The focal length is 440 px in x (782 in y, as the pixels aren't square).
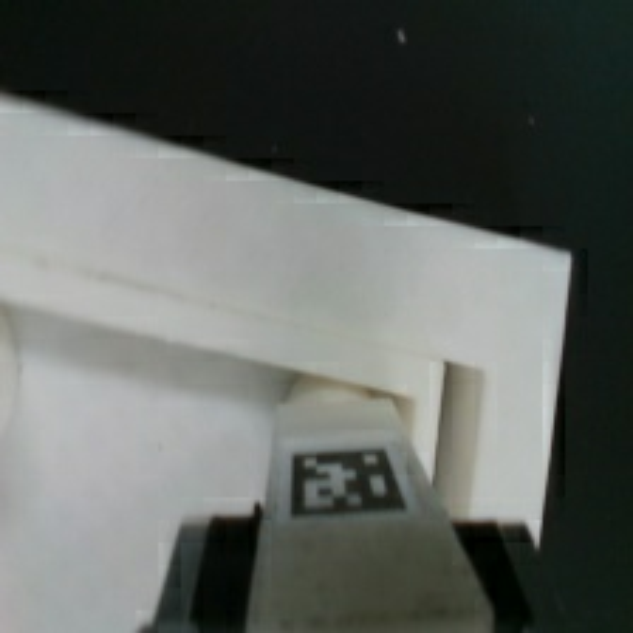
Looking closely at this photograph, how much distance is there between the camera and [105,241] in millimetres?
110

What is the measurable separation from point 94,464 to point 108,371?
0.71 inches

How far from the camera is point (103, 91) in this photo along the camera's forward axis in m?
0.133

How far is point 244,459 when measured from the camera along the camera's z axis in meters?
0.144

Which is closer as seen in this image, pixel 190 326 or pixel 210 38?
pixel 190 326

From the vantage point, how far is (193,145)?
0.136 meters

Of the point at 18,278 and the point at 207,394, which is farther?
the point at 207,394

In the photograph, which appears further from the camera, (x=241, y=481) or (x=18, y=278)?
(x=241, y=481)

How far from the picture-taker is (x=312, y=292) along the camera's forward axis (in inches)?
4.45

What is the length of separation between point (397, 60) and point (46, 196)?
0.098 meters

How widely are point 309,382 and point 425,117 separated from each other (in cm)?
5.9

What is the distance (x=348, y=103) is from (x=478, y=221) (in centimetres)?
4.6

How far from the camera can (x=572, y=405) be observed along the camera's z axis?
0.486 ft

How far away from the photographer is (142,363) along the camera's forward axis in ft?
0.457

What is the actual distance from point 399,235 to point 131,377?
0.284ft

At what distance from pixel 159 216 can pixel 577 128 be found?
0.125m

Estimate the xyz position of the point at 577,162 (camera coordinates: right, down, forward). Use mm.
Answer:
(81, -26, 141)

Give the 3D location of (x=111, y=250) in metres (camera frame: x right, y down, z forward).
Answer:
(-0.051, -0.008, 0.110)

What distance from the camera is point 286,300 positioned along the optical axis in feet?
0.371

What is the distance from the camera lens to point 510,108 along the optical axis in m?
0.139

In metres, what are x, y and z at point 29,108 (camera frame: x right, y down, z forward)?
(-0.070, -0.027, 0.107)
